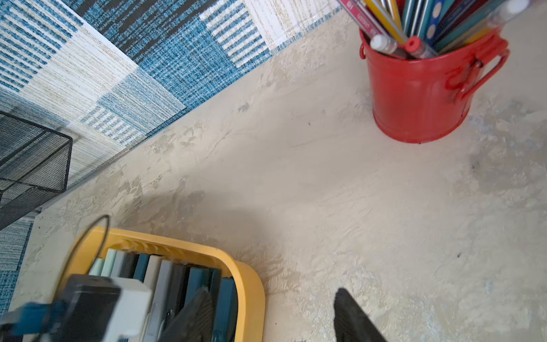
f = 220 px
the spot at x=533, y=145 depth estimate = 20 centimetres
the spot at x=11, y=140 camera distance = 45 centimetres
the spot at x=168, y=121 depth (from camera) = 51 centimetres
